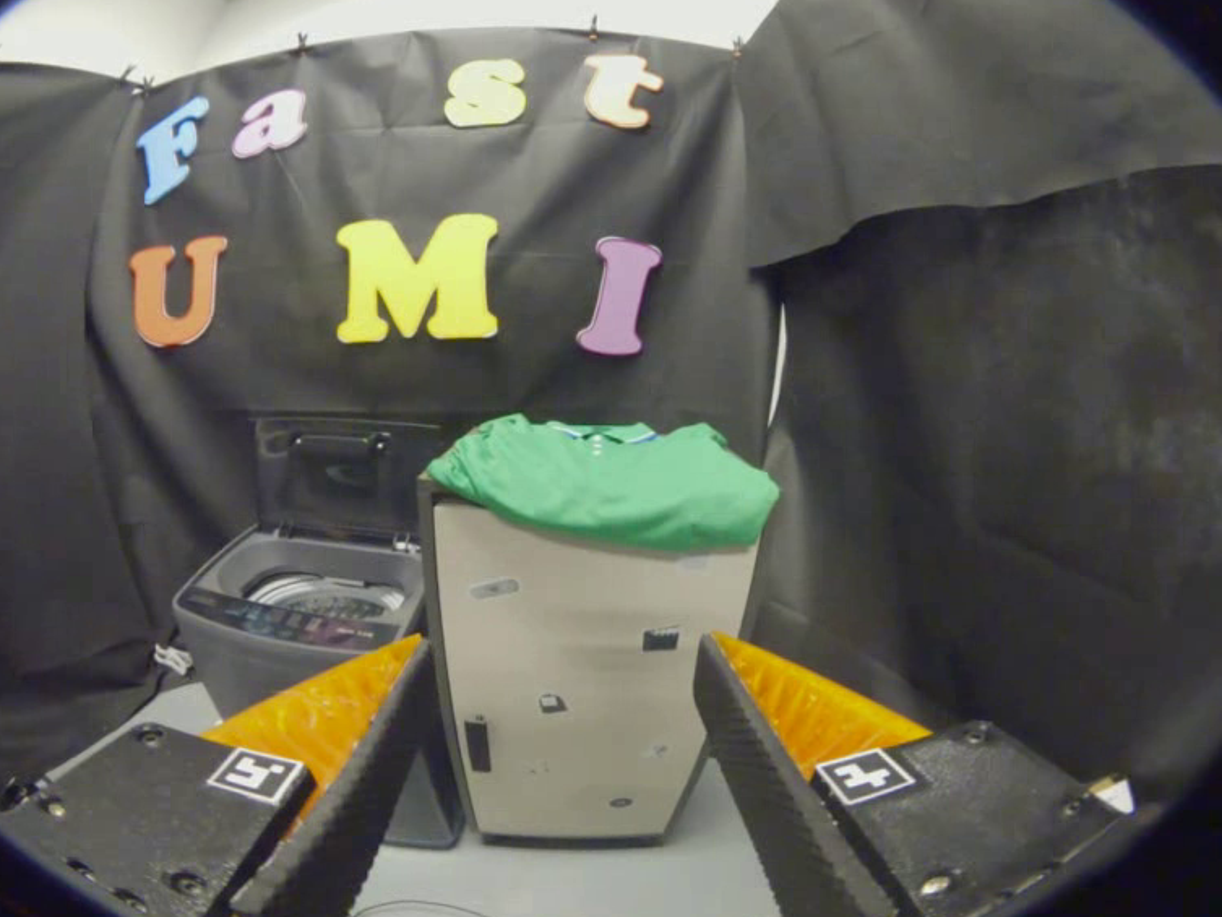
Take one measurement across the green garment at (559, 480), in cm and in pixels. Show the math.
Actual size ≈ 36.1 cm
Edges: (429, 474), (777, 492)
Size in pixels = sqrt((777 - 429)^2 + (492 - 474)^2) = 348 px
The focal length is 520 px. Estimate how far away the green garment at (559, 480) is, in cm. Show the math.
Depth = focal length * actual size / size in pixels = 520 * 36.1 / 348 = 53.9 cm
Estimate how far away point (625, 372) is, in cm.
113.2
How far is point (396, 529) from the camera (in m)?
0.82
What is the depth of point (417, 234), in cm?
100.3
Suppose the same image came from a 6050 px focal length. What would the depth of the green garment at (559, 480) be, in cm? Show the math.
Depth = focal length * actual size / size in pixels = 6050 * 36.1 / 348 = 627.6 cm
